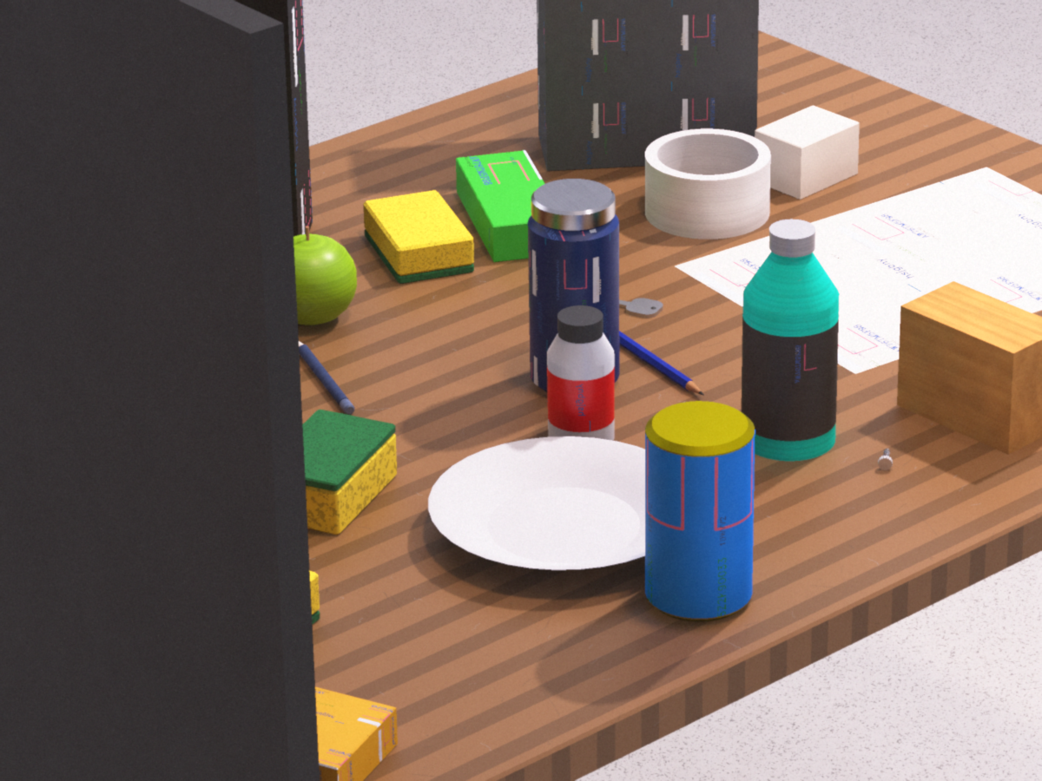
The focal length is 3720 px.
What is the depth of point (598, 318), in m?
2.439
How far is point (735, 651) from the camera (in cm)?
224.2
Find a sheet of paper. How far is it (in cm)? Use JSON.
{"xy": [909, 257], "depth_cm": 272.1}
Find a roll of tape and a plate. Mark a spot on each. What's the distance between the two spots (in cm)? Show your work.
Roll of tape: at (707, 184), depth ≈ 273.3 cm
Plate: at (546, 503), depth ≈ 239.7 cm
Gap in the image plane ≈ 25.5 cm
Depth gap = 273.3 - 239.7 = 33.6 cm
Straight-line distance = sqrt(gap in the image plane^2 + depth gap^2) = sqrt(25.5^2 + 33.6^2) = 42.2 cm
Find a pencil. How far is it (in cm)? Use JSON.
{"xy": [658, 364], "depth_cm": 256.2}
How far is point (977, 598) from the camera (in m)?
3.641
